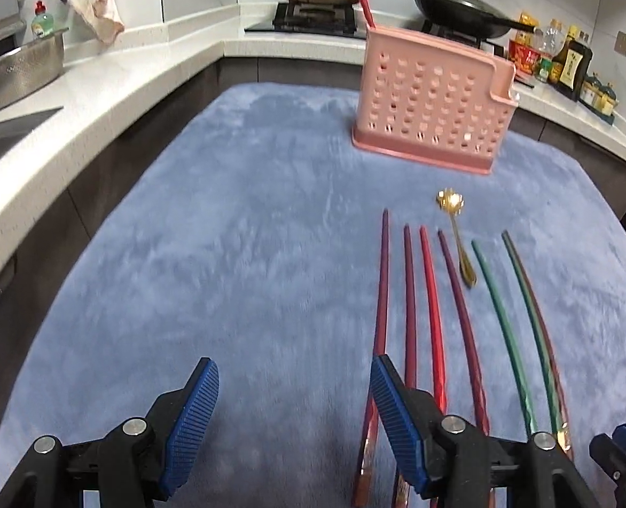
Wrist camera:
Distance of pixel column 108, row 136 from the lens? 0.322 m
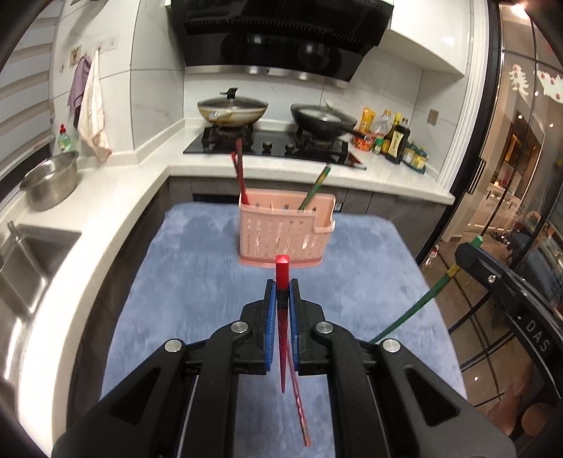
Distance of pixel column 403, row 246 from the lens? 0.580 m
